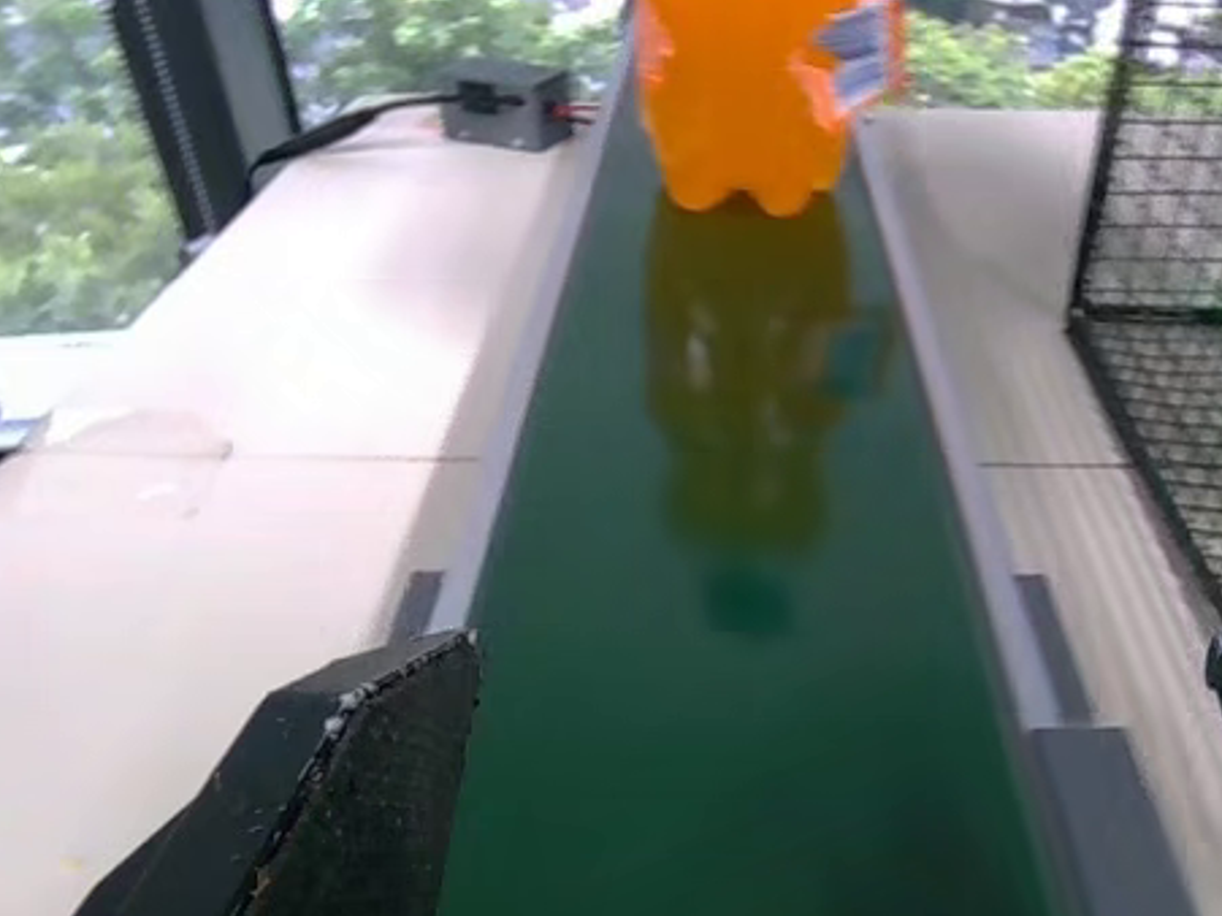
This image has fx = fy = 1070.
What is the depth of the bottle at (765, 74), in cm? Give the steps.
Physical size ≈ 7.7 cm
Edge pixels: (640, 74), (898, 74)
Size in pixels = 898 − 640 = 258 px
Distance = focal length × physical size / size in pixels = 1070 × 7.7 / 258 = 31.9 cm
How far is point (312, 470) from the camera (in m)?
0.327
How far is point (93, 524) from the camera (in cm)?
30.6
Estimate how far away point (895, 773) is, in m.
0.148
